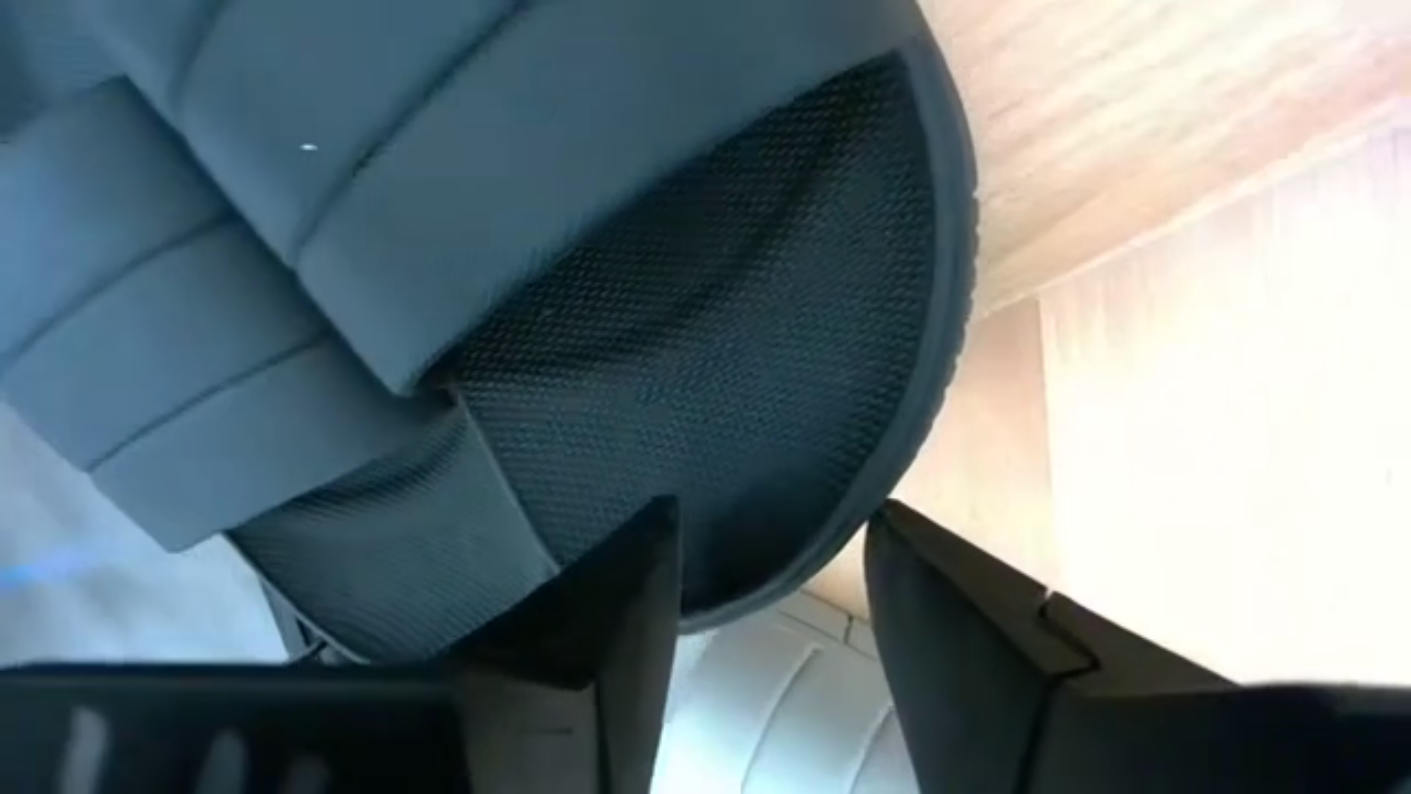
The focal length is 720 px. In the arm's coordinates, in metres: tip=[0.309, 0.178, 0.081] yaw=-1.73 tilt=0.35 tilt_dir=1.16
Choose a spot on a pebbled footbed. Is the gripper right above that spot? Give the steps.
Pebbled footbed: at (686, 378)
Going straight down, the gripper lands at: (798, 494)
Gap right in the picture ≈ -0.020 m
Gap up in the picture ≈ 0.018 m
Picture right, in the arm's axes = (cos(yaw), sin(yaw)) = (cos(-1.73), sin(-1.73)) = (-0.159, -0.987)
Picture up, in the arm's axes = (-sin(yaw), cos(yaw)) = (0.987, -0.159)
Move = gap right × picture right + gap up × picture up = -0.020 × (-0.159, -0.987) + 0.018 × (0.987, -0.159) = (0.021, 0.017) m
Target = tip + move = (0.309, 0.178) + (0.021, 0.017) = (0.330, 0.195) m
Length of the move = √(0.021² + 0.017²) = 0.027 m
Lined up (within 0.02 m)? 0.027 ≥ 0.02, so no
